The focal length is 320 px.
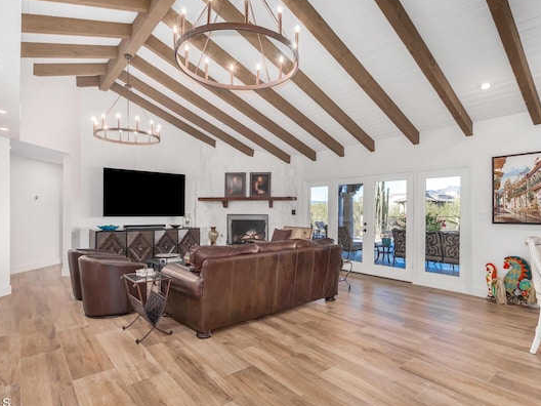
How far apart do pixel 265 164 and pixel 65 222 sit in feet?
14.9

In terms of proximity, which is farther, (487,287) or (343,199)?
(343,199)

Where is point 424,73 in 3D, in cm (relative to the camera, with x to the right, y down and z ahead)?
(187, -158, 394)

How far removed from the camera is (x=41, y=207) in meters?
6.72

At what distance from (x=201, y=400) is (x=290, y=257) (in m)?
1.91

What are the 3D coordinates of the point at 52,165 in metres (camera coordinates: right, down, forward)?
(-4.77, -0.82, 6.95)

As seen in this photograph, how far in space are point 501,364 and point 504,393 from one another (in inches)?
19.5

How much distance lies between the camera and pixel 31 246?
6.50 meters

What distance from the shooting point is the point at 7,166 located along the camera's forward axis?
15.1 feet

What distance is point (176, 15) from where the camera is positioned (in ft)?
13.1

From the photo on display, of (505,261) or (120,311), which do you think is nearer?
(120,311)

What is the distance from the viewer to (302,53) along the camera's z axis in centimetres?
436

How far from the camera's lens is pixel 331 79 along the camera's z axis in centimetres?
482

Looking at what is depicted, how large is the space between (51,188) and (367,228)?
6.79 meters

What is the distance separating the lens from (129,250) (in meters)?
6.32

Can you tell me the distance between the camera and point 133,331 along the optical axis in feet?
10.9

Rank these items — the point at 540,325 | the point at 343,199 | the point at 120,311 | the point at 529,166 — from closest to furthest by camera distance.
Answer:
1. the point at 540,325
2. the point at 120,311
3. the point at 529,166
4. the point at 343,199

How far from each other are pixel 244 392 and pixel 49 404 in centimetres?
127

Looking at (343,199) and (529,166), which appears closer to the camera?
(529,166)

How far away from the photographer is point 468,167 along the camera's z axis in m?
5.16

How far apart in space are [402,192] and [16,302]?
6308 millimetres

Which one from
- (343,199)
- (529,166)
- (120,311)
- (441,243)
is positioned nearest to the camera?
(120,311)

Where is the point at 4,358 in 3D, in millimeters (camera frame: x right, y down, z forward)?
(-2248, 1312, 2676)
